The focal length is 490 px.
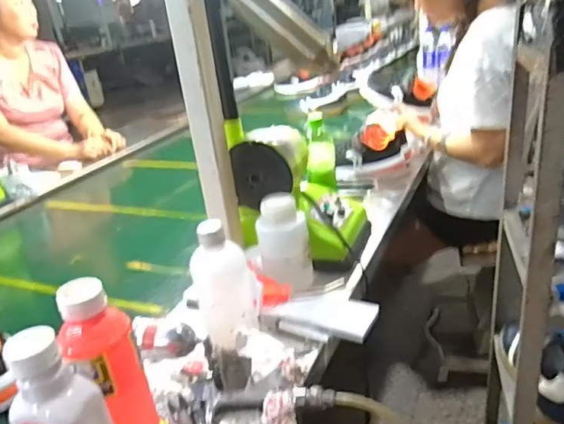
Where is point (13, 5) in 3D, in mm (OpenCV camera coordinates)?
(-942, -723, 1826)

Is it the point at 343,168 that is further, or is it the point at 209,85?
the point at 343,168

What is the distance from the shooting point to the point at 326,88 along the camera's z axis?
215.4 centimetres

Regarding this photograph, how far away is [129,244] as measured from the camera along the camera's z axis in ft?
5.837

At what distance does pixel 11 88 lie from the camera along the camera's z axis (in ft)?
6.159

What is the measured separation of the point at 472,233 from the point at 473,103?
37.5 cm

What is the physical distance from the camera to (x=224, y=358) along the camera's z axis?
0.620 m

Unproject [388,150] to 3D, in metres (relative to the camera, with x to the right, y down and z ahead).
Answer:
(0.268, -0.153, 1.232)

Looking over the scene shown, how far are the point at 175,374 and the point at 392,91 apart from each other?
3.442 ft

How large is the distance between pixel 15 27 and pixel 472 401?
202.9 centimetres

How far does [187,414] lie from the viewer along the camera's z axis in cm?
59.6

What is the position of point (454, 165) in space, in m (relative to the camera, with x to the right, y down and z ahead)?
(0.488, -0.129, 1.375)

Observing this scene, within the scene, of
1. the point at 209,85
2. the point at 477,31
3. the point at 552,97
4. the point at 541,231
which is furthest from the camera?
the point at 477,31

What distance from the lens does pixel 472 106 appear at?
3.890 ft

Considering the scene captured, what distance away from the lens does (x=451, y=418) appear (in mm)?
1483

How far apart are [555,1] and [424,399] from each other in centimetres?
136.8

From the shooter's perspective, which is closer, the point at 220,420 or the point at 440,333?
the point at 220,420

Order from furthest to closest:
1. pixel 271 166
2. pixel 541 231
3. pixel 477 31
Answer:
pixel 477 31 > pixel 271 166 > pixel 541 231

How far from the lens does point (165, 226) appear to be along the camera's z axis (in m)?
1.805

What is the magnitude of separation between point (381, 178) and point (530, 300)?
664 millimetres

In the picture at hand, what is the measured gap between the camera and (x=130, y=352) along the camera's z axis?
0.496 m

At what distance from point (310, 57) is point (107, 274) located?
1.278m

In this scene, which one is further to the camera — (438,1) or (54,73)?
(54,73)
